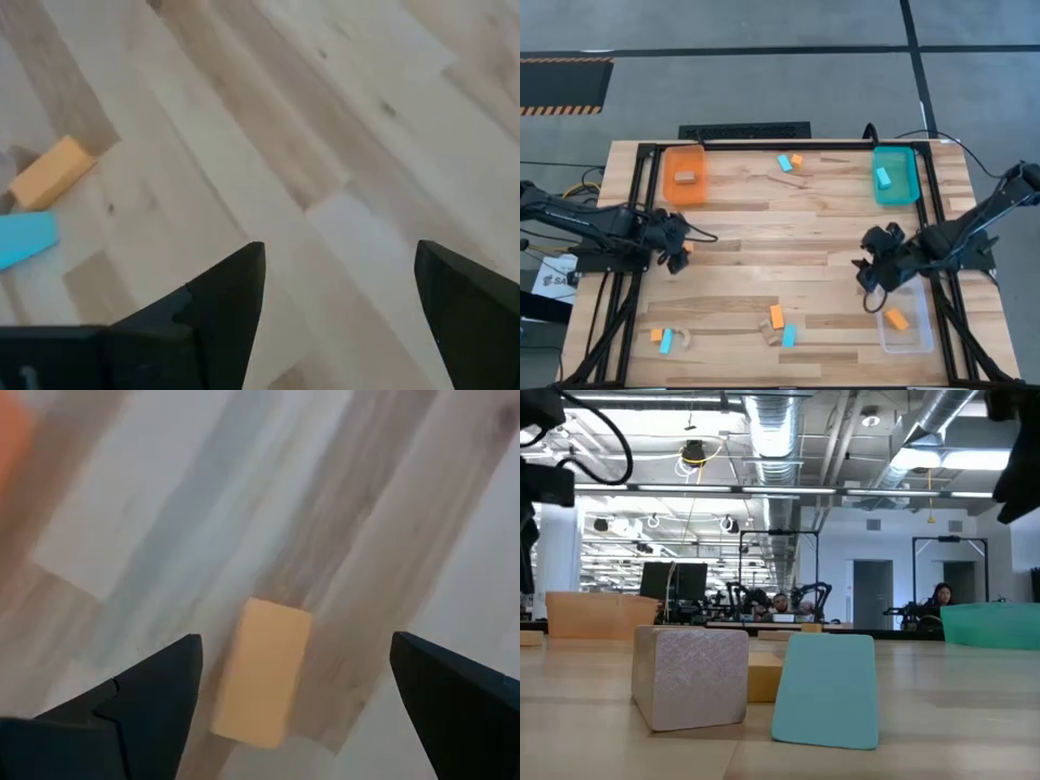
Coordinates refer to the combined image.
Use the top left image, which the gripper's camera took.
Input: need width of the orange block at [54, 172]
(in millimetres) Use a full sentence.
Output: The orange block at [54, 172] is roughly 35 mm across.
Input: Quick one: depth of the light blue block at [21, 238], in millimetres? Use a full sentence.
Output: From the viewpoint of this photo, the light blue block at [21, 238] is 261 mm away.
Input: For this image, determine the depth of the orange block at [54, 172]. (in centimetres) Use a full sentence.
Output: Relative to the camera, the orange block at [54, 172] sits at a depth of 27.6 cm.
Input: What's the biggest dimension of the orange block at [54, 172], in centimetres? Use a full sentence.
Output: In real life, the orange block at [54, 172] is about 6.7 cm long.
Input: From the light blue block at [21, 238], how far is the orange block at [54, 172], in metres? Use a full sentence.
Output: The straight-line distance between the light blue block at [21, 238] and the orange block at [54, 172] is 0.055 m.
